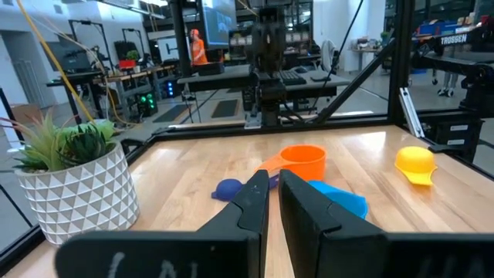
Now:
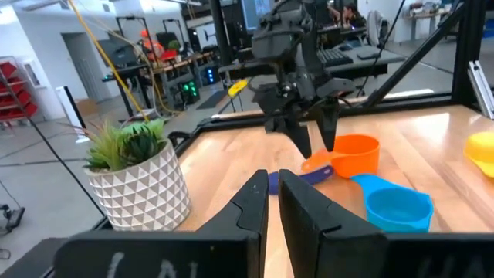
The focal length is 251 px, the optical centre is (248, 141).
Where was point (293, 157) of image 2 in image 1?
[247, 167]
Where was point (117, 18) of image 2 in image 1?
[70, 21]
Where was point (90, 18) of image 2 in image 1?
[38, 17]
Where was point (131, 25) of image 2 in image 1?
[86, 30]
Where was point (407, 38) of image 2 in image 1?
[355, 68]
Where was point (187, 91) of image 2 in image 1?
[145, 103]
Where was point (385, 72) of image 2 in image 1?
[334, 94]
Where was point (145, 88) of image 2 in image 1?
[98, 97]
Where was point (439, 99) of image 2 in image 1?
[377, 119]
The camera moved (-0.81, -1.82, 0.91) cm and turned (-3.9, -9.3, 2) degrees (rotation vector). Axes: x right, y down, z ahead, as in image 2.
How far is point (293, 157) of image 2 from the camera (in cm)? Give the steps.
In image 1: (247, 167)
Lens distortion: small
Without the rotation = (247, 167) rotated by (3.9, 9.3, -2) degrees = (289, 149)
Shift in y = 149 - 157 = -8 px, too small to triangulate
Estimated depth: about 54.1 cm
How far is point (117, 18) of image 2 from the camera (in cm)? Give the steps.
In image 1: (70, 21)
Lens distortion: small
Without the rotation = (70, 21) rotated by (3.9, 9.3, -2) degrees = (117, 17)
Shift in y = 17 - 18 = -1 px, too small to triangulate
Estimated depth: about 494.9 cm
